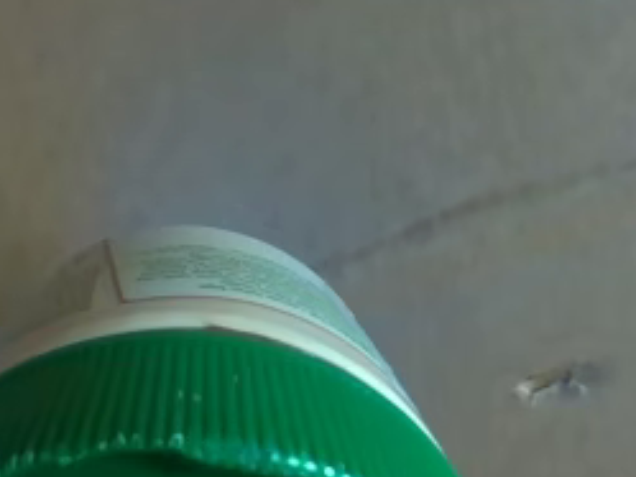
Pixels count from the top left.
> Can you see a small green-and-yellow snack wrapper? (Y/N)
N
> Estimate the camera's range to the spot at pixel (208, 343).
about 0.083 m
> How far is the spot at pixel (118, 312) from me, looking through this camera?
about 0.091 m
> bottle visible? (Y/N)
Y
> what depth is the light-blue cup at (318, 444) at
The camera can't see the light-blue cup from here.
